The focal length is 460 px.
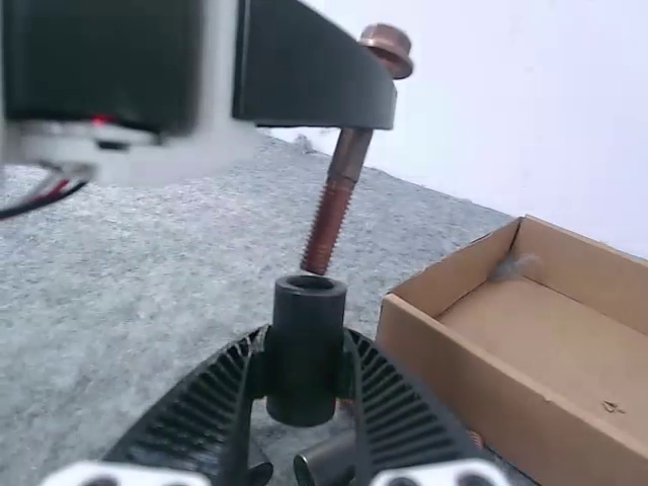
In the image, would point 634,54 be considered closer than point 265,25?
No

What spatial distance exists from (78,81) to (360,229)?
0.278 metres

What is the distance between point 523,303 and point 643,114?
0.172 m

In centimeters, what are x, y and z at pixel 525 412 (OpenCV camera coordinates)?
(7.5, 6.3, 16.8)

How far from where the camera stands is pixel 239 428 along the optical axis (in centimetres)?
9.2

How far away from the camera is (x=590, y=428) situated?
0.152m

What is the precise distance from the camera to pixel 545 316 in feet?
0.867

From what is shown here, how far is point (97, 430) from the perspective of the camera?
173mm

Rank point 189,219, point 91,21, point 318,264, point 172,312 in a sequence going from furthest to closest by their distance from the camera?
point 189,219 > point 172,312 > point 318,264 > point 91,21

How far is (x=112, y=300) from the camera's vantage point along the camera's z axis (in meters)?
0.240

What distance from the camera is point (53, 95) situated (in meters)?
0.066

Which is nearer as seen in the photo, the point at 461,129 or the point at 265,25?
the point at 265,25

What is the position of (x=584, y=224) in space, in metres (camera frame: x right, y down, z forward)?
(0.214, -0.013, 0.371)

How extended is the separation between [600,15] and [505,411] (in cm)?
29.4

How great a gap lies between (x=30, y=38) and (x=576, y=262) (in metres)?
0.288

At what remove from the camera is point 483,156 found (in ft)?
1.330

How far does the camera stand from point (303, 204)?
0.366 metres

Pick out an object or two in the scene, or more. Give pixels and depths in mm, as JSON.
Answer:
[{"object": "bolt", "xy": [334, 208], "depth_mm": 129}]
